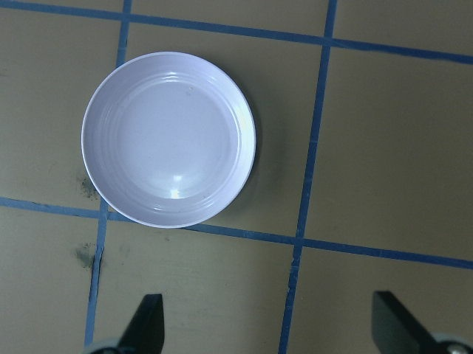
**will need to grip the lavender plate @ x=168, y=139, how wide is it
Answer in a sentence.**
The lavender plate @ x=168, y=139 has a width of 20.2 centimetres.

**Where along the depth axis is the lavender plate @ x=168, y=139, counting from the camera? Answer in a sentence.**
The lavender plate @ x=168, y=139 lies at roughly 41.3 centimetres from the camera.

